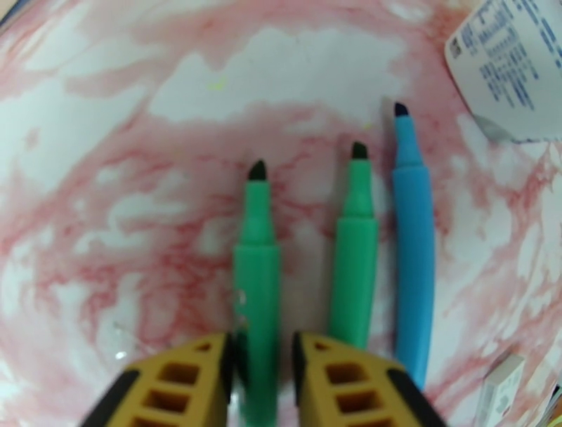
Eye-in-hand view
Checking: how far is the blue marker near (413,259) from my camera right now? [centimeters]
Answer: Approximately 9.2 centimeters.
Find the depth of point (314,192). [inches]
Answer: 4.0 inches or so.
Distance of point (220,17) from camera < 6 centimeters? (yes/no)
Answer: no
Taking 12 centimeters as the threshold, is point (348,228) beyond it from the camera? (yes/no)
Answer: no
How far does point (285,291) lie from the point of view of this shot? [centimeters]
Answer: That's 9.9 centimeters.
